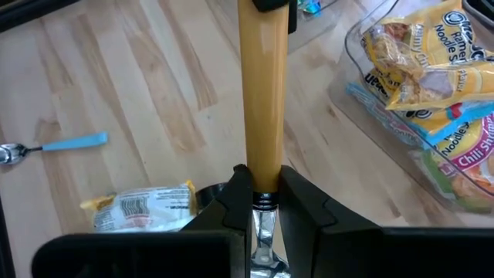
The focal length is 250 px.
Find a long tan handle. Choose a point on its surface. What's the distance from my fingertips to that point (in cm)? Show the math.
Where the fingertips would meet: at (269, 181), depth ≈ 10.9 cm
Long tan handle: at (263, 25), depth ≈ 8.5 cm
Forward = object depth - fingertip depth = 8.5 - 10.9 = -2.4 cm
Right of the fingertips ≈ -0.4 cm
Down from the fingertips ≈ -5.7 cm
Straight-line distance = √(forward² + right² + down²) = √((-2.4)² + (-0.4)² + (-5.7)²) = 6.2 cm
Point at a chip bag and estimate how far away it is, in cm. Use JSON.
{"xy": [431, 62], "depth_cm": 25.1}
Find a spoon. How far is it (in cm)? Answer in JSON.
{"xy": [14, 151], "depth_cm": 33.4}
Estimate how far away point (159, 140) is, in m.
0.34
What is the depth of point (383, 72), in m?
0.27
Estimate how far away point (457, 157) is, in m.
0.28
